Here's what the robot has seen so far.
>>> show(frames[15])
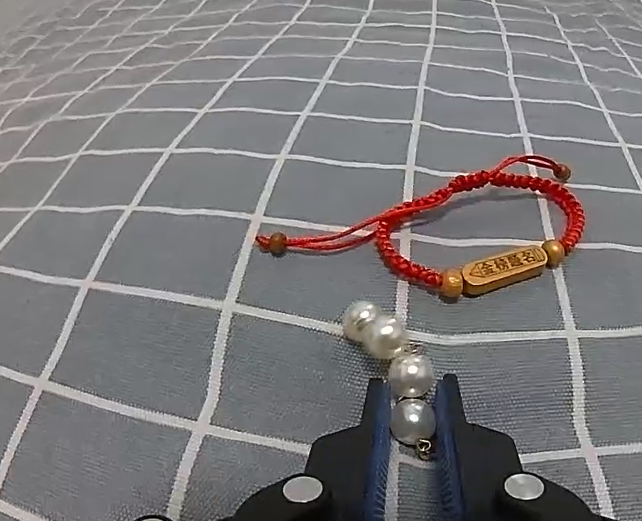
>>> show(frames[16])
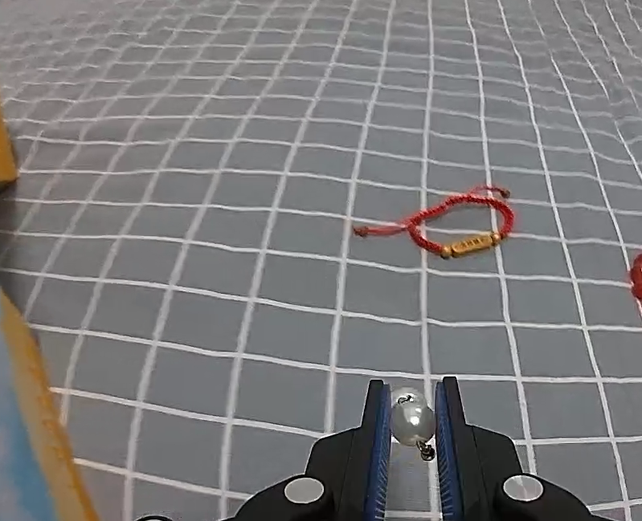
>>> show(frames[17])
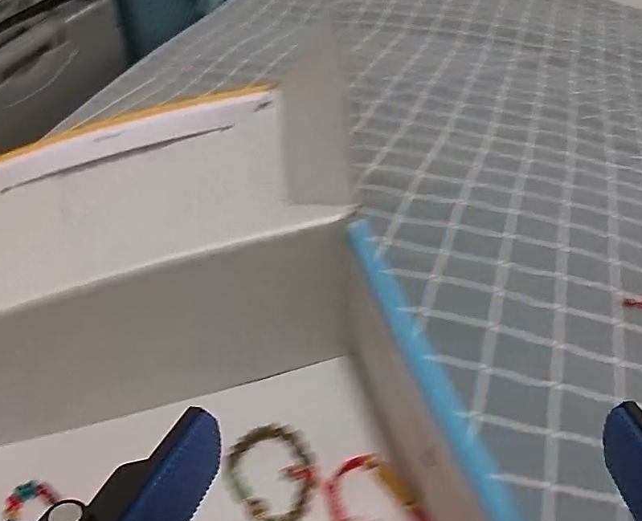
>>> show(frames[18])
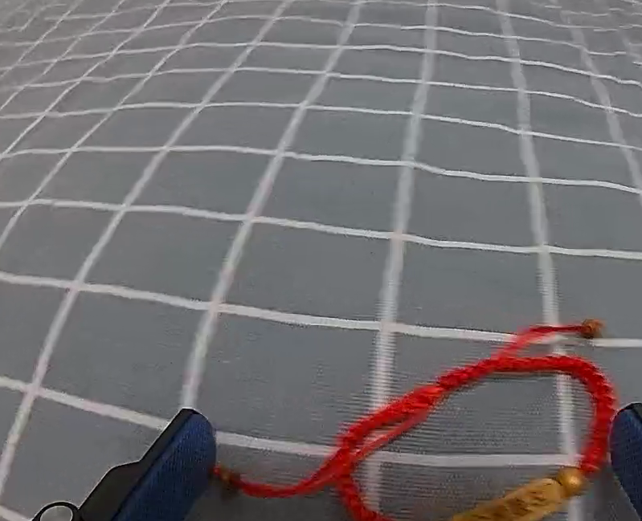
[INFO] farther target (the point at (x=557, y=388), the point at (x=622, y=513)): The point at (x=557, y=388)
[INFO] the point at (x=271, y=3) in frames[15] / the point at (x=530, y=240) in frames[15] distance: 0.316 meters
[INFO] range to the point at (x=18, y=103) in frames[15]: 0.273 meters
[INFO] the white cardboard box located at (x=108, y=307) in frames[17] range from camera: 0.241 meters
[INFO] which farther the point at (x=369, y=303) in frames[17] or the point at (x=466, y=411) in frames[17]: The point at (x=466, y=411) in frames[17]
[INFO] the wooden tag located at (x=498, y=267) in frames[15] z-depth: 0.140 meters
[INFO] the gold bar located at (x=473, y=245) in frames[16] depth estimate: 0.308 meters
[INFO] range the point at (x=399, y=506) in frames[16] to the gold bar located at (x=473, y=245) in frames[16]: 0.174 meters
